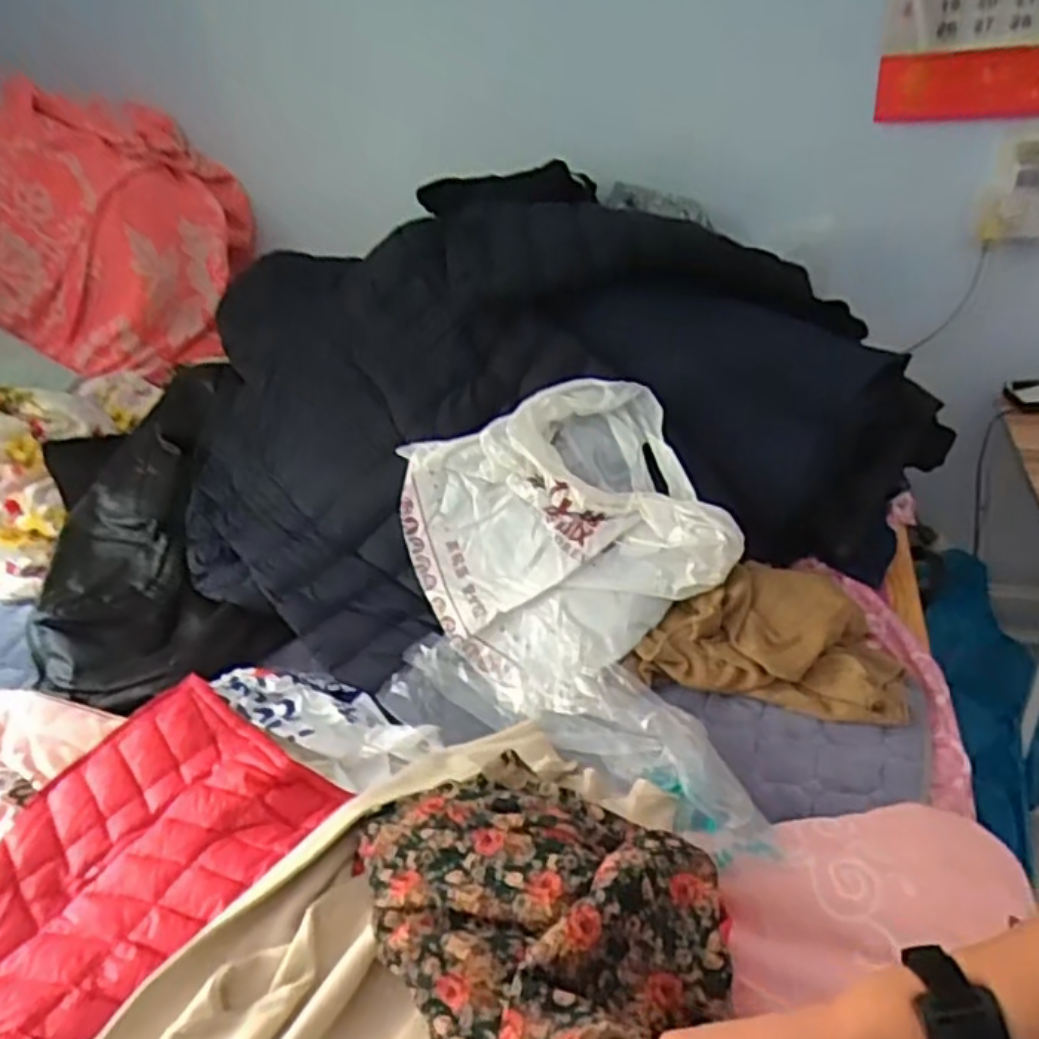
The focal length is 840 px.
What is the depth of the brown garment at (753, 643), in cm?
99.7
